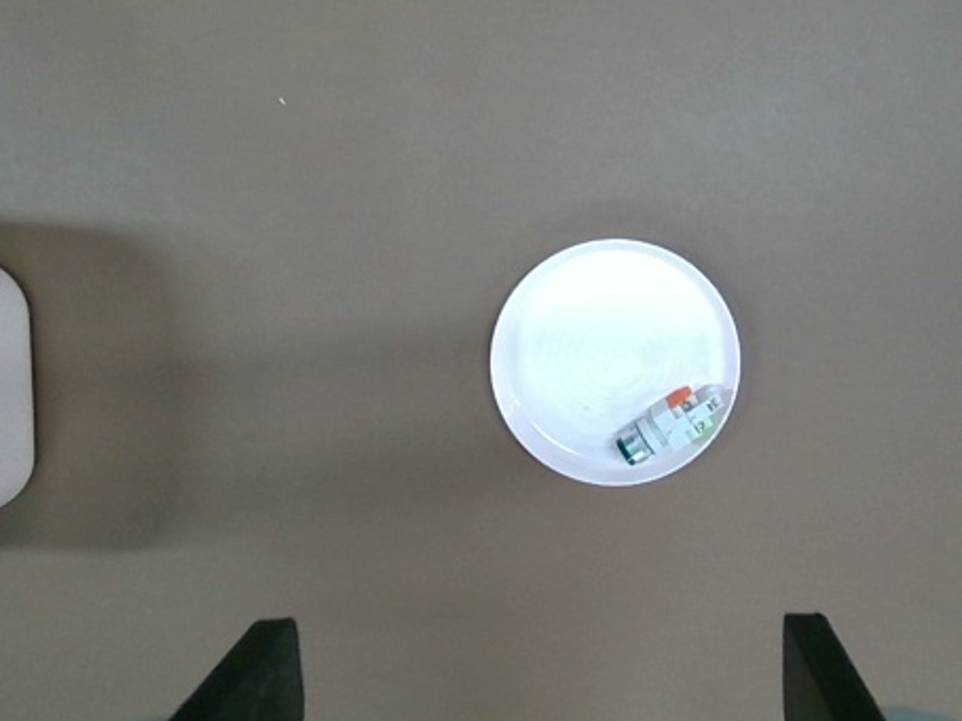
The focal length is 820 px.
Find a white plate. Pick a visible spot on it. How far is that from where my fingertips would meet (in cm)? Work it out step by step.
Where the fingertips would meet: pixel (543, 631), depth ~ 16.4 cm
White plate: pixel (614, 324), depth ~ 61.3 cm
Ahead = object depth - fingertip depth = 61.3 - 16.4 = 44.9 cm
Right of the fingertips ~ 2.4 cm
Down from the fingertips ~ -6.6 cm
Distance = sqrt(ahead**2 + right**2 + down**2) = sqrt(44.9**2 + 2.4**2 + (-6.6)**2) = 45.4 cm
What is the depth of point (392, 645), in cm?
65.7
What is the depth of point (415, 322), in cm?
62.0
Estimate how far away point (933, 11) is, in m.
0.583
